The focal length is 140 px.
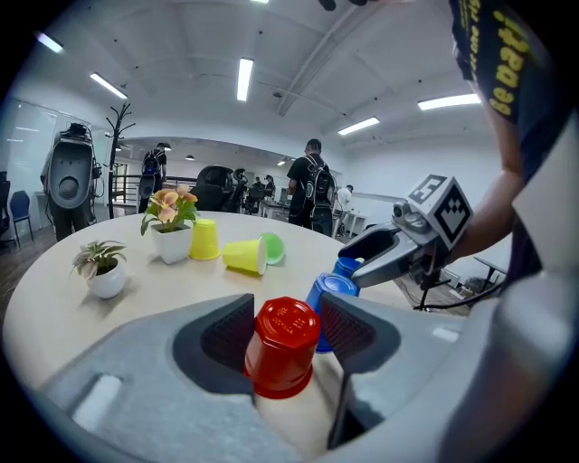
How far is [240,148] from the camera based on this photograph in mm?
3778

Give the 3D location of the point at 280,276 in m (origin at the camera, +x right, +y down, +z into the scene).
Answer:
(-0.016, 0.100, 0.272)

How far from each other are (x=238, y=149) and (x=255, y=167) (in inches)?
32.64

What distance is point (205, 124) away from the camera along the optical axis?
2.90 m

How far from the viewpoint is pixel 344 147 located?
175.38 inches

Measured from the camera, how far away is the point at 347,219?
4.34m

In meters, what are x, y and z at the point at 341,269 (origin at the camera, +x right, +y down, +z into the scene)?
(0.077, 0.061, 0.188)

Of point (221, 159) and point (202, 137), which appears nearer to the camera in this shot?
point (202, 137)

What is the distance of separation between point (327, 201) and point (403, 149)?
11.596 feet

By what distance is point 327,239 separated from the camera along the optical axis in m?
0.62

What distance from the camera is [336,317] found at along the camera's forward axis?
73 millimetres

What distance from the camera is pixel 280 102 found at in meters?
2.90

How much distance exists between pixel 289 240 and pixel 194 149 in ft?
16.43

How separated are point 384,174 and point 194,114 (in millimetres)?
5717

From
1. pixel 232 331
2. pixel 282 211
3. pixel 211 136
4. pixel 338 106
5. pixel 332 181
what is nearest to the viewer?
pixel 232 331

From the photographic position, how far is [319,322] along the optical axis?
89 mm

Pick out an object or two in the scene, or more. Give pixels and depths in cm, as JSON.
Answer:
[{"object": "red cup", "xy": [282, 344], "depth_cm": 7.0}]

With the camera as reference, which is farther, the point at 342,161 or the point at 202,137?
the point at 342,161
